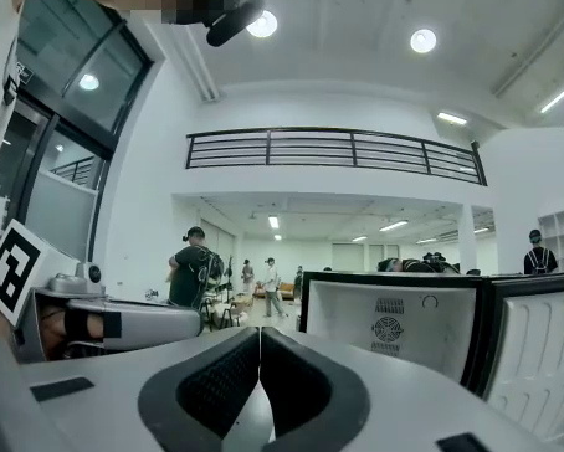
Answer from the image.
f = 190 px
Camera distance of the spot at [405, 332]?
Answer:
about 0.48 m
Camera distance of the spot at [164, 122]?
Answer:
about 2.52 m
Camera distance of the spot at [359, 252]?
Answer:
about 5.25 m
